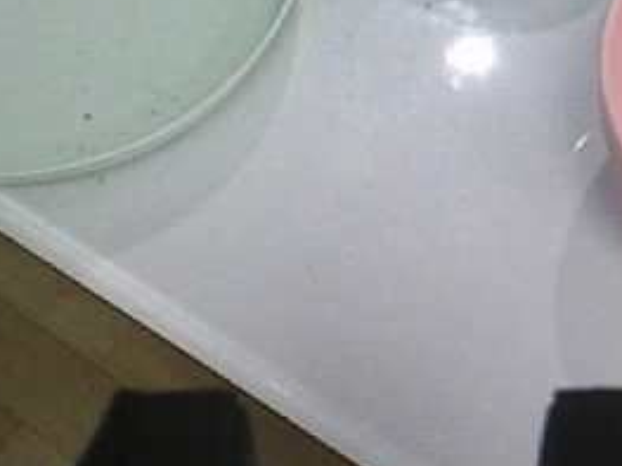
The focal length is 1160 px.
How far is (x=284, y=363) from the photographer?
1.148ft

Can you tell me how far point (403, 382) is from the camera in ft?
1.135

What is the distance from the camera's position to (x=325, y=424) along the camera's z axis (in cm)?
34.3

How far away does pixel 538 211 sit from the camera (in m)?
0.368

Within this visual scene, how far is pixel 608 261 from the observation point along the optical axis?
360 millimetres

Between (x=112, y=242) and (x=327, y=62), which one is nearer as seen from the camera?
(x=112, y=242)

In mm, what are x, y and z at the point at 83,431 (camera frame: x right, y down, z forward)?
(-220, 192, 1163)

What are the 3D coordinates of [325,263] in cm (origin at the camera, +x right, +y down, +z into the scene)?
(0.4, 0.9, 36.2)

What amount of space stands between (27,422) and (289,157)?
2.829 ft

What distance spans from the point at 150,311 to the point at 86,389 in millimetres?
850

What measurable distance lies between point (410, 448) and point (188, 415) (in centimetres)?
23.5

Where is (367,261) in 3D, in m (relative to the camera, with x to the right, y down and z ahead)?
(0.018, 0.009, 0.362)

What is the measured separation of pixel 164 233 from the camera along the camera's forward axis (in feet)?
1.206

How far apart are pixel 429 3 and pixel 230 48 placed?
7.2 centimetres

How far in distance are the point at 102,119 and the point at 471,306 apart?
132 mm

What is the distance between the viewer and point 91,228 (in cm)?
36.9

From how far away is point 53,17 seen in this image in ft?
1.306

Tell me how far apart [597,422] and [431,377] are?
0.786 ft

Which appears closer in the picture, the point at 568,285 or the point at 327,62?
the point at 568,285

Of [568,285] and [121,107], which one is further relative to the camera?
[121,107]

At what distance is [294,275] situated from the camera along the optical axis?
1.183 ft
